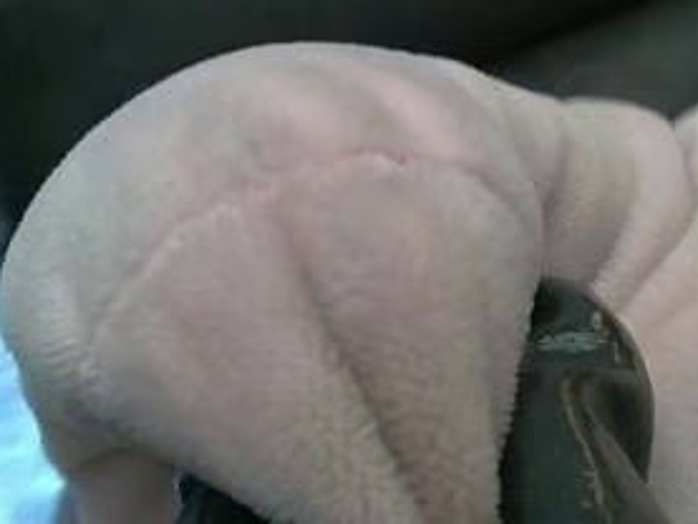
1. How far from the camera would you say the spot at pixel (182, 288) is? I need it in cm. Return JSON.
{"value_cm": 6.2}
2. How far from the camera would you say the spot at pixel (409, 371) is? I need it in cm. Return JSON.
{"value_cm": 6.1}
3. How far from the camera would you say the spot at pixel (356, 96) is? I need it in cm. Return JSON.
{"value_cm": 7.6}
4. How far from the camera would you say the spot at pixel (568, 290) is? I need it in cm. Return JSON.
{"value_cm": 9.0}
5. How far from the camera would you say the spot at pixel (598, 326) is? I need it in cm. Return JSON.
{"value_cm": 8.2}
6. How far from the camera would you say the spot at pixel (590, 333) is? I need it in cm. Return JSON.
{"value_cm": 8.1}
